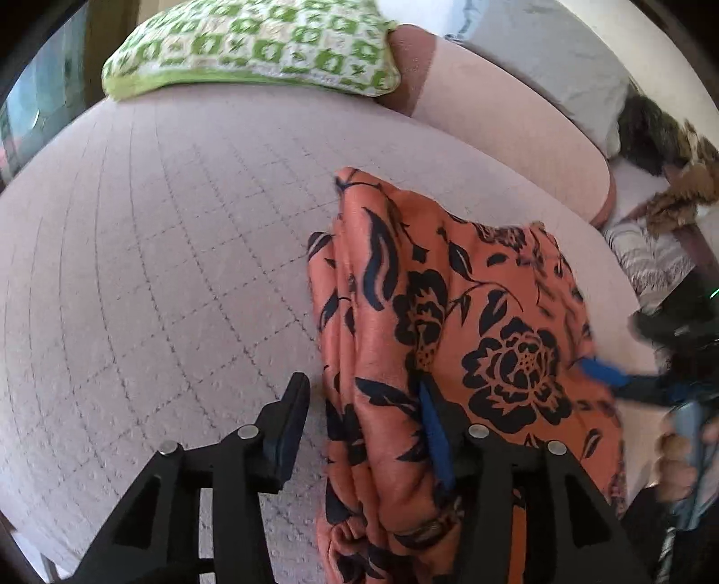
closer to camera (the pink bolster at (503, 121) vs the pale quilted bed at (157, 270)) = pale quilted bed
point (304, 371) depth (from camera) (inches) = 5.1
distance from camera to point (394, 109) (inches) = 17.6
